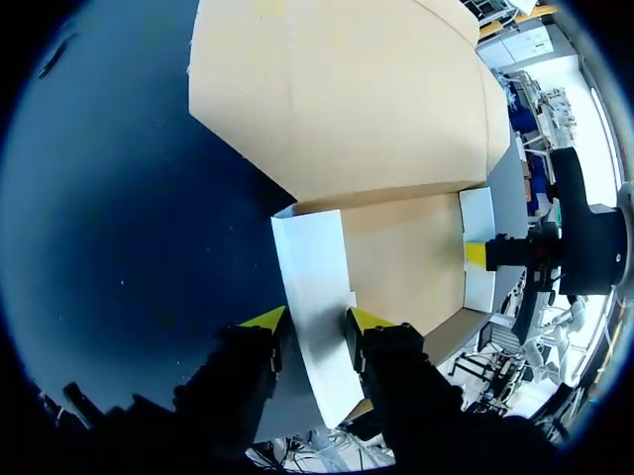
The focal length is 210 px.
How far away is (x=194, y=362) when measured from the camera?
0.098 meters

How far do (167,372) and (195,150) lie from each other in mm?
147

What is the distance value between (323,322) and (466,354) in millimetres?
2217

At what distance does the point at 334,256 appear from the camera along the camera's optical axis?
0.114 metres

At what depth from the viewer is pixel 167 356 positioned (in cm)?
9.1

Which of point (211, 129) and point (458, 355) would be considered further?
point (458, 355)

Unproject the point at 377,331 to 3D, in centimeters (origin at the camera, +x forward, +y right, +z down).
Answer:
(8.4, 2.6, 4.4)

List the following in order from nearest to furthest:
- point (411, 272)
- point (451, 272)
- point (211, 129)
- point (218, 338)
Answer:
point (218, 338)
point (211, 129)
point (411, 272)
point (451, 272)

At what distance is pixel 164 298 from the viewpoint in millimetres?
93

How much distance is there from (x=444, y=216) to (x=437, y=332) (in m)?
0.115

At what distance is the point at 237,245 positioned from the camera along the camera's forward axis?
4.32 inches

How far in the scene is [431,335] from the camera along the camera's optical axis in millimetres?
163

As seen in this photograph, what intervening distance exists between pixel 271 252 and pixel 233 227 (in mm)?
26

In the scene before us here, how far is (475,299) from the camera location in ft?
0.569

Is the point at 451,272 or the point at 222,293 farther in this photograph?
the point at 451,272

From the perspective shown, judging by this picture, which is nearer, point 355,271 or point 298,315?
point 298,315

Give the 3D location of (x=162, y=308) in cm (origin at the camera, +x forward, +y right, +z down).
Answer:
(9.3, -9.2, 4.5)

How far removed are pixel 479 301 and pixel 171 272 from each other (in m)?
0.274

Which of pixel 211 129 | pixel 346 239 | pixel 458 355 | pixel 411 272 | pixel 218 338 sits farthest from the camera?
pixel 458 355

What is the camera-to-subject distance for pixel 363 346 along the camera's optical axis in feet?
0.251

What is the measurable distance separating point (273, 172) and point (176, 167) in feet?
0.191

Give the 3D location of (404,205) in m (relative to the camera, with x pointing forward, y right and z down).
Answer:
(0.149, 0.065, -0.020)

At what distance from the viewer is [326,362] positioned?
110 mm
